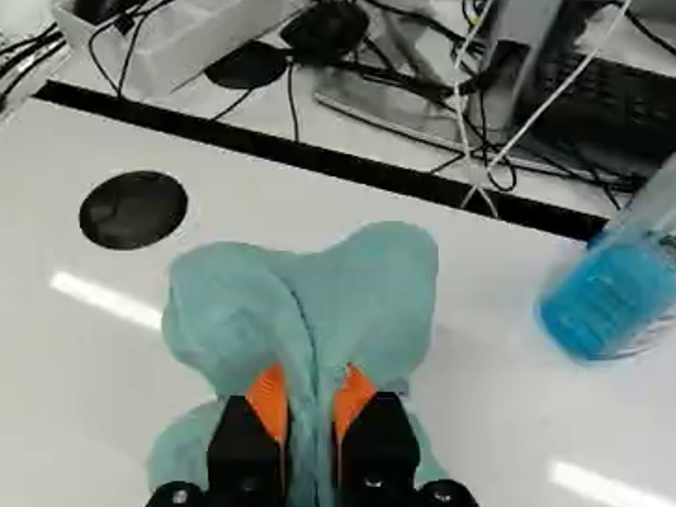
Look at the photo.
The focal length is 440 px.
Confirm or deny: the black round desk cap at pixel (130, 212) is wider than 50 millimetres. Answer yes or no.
Yes.
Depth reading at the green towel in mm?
169 millimetres.
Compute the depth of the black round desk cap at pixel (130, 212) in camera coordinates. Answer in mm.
373 millimetres.
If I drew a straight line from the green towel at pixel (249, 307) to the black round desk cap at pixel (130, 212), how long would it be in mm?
253 millimetres.
